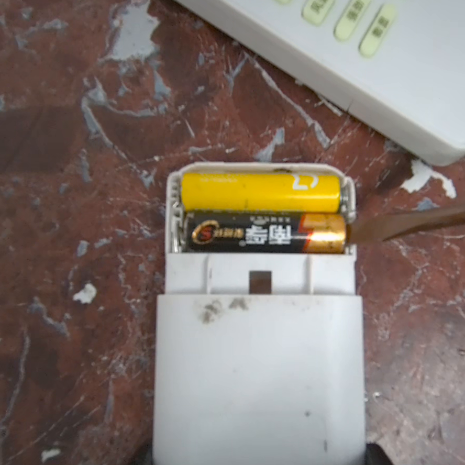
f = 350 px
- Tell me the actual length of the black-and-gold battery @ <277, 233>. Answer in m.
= 0.042
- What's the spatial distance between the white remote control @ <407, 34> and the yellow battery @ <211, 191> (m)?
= 0.068
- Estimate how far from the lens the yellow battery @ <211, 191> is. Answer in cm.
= 9.4
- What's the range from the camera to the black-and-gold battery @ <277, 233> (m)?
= 0.093
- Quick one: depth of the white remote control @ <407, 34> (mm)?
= 98
